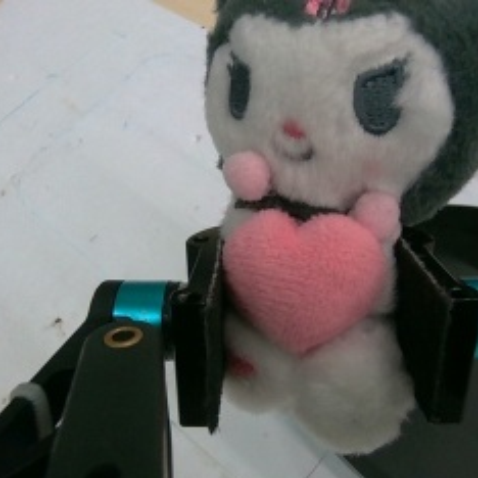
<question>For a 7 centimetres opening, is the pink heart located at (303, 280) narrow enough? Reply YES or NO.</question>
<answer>YES</answer>
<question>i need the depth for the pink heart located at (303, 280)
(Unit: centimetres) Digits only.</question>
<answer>8.0</answer>
